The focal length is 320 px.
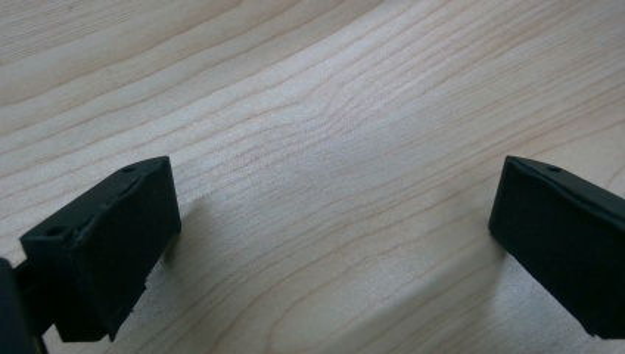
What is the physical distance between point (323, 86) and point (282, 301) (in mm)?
73

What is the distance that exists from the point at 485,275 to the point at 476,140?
4.4 cm

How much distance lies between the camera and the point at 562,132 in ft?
0.357

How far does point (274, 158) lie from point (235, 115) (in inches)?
0.85

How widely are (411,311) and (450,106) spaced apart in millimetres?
70

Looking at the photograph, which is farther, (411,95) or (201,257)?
(411,95)

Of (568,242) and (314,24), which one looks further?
(314,24)

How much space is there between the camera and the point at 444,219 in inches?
3.80

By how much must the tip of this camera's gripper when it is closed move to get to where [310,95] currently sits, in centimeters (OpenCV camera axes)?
(-1.1, -3.1, 0.1)

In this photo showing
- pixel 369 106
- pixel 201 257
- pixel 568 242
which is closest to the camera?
pixel 568 242

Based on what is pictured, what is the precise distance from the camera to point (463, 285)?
8.9 cm

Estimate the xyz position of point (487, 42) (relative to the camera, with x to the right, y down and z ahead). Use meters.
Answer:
(0.068, -0.053, 0.124)

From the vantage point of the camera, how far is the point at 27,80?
0.114 meters

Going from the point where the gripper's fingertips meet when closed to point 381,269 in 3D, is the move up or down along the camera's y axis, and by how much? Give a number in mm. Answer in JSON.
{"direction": "down", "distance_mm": 24}

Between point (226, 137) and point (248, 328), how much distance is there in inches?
2.30

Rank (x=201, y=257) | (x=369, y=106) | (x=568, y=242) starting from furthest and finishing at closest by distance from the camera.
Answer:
(x=369, y=106)
(x=201, y=257)
(x=568, y=242)

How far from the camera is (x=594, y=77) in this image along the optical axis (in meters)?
0.118

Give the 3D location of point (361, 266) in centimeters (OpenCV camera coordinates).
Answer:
(1.4, 2.5, 9.1)

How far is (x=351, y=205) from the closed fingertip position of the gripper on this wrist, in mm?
16

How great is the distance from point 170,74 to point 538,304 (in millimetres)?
138

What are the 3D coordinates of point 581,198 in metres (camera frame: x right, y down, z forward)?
(0.053, 0.004, 0.063)

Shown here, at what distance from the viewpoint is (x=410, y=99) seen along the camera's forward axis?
0.371 ft

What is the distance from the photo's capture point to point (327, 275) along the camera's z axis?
0.090 meters

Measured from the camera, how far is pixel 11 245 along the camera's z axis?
9.2 cm

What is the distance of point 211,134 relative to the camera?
106mm

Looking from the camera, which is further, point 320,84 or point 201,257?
point 320,84

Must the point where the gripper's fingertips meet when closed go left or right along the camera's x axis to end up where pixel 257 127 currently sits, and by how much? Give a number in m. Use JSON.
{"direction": "left", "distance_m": 0.029}
